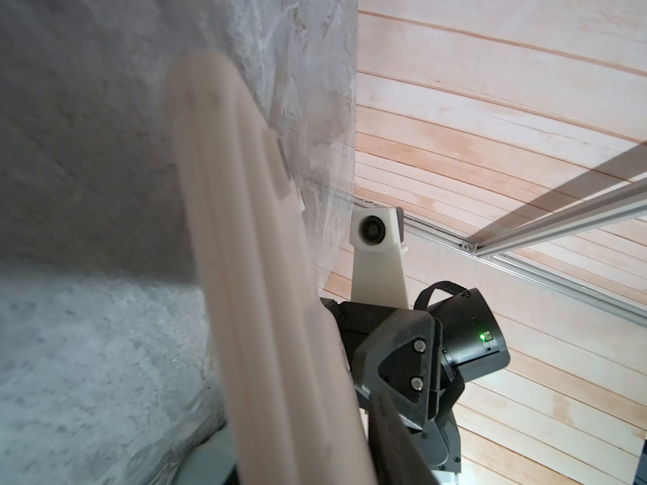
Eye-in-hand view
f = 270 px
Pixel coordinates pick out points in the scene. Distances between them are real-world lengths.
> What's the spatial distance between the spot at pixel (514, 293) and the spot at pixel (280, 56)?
86.3 centimeters
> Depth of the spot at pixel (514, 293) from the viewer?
75.8 centimeters
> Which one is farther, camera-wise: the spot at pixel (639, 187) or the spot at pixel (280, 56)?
the spot at pixel (639, 187)
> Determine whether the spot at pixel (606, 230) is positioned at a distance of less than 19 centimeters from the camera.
nope
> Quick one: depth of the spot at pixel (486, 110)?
34.0 centimeters
